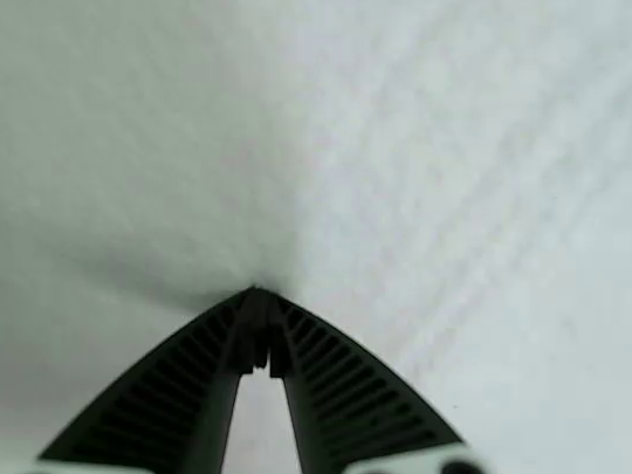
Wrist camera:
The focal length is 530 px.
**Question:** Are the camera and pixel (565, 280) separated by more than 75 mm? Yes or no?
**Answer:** Yes

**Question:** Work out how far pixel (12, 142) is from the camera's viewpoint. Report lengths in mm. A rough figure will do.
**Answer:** 110 mm

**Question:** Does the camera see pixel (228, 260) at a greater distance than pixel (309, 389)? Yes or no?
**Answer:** Yes

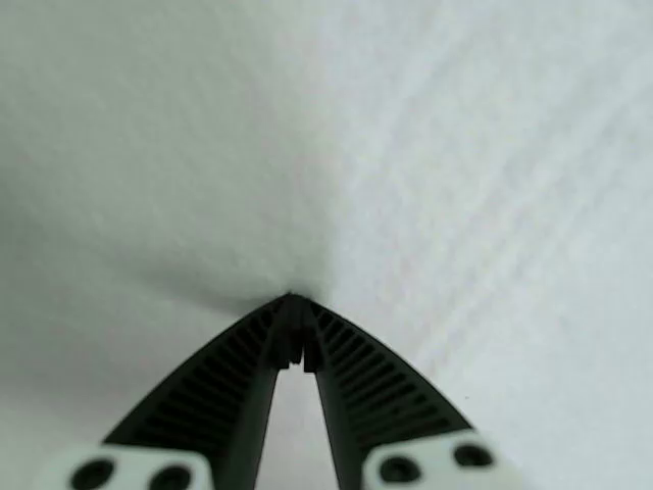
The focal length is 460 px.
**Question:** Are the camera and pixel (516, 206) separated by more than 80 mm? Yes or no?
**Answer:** Yes

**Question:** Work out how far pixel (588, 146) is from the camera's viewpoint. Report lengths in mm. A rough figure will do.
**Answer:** 131 mm

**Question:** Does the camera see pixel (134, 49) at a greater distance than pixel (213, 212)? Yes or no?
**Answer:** No

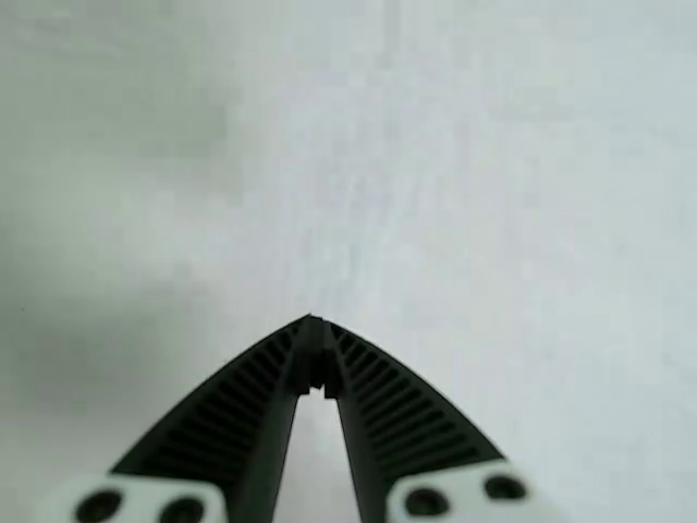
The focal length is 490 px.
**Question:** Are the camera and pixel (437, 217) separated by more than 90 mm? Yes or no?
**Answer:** Yes

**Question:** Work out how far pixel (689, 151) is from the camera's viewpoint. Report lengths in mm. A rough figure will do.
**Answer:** 152 mm

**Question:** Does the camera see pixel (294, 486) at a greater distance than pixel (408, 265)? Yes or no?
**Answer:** Yes

